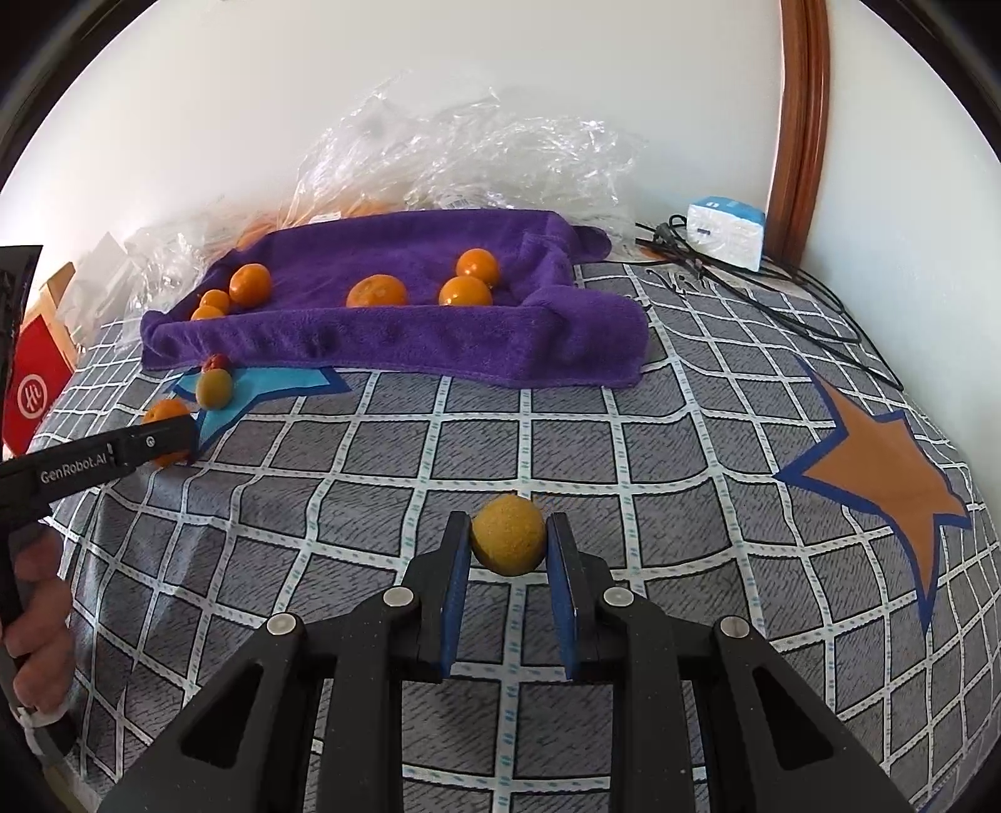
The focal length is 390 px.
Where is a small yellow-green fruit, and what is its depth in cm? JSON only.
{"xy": [508, 529], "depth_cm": 10.8}
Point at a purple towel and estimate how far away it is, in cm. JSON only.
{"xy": [547, 331], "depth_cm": 18.6}
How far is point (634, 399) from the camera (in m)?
0.193
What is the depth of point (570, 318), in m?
0.185
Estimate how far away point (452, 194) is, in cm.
36.1
